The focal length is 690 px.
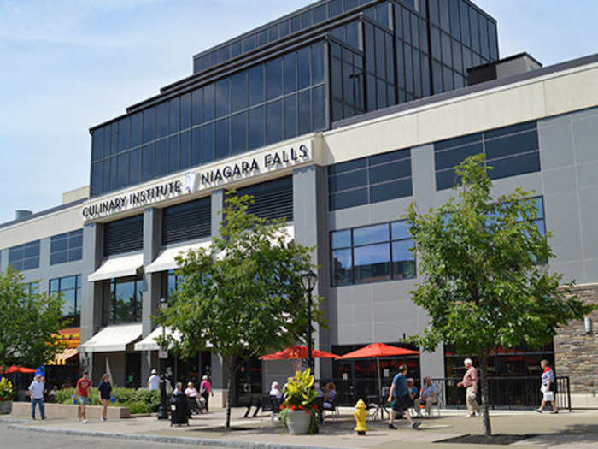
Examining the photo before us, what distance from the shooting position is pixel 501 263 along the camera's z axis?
55.7ft

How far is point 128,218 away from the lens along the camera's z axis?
42594 millimetres

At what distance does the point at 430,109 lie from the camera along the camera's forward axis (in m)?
28.8

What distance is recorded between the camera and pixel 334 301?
101 feet

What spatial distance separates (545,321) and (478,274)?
1880mm

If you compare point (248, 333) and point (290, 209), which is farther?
point (290, 209)

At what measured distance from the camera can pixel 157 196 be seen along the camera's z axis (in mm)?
39375

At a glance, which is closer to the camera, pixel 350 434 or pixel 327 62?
pixel 350 434

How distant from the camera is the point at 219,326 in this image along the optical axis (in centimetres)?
2105

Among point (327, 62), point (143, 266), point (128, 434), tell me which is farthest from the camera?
point (143, 266)

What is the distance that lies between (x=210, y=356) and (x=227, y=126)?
12.2 metres

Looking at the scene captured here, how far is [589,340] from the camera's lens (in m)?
23.5

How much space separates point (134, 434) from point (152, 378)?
10.2 m

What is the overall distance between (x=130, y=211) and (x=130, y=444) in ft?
80.3

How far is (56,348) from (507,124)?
93.3ft

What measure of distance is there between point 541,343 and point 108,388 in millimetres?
16064

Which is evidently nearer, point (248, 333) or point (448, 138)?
point (248, 333)

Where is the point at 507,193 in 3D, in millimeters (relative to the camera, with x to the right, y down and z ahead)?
(7905, -1169, 26406)

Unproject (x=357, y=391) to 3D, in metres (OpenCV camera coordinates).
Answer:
(2.47, 7.04, 29.36)

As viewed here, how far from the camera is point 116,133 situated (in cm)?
4469

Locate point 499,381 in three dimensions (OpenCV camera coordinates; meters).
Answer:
(7.22, 5.63, 25.03)

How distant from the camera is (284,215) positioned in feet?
109

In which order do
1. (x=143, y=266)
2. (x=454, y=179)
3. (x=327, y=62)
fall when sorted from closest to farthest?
(x=454, y=179)
(x=327, y=62)
(x=143, y=266)
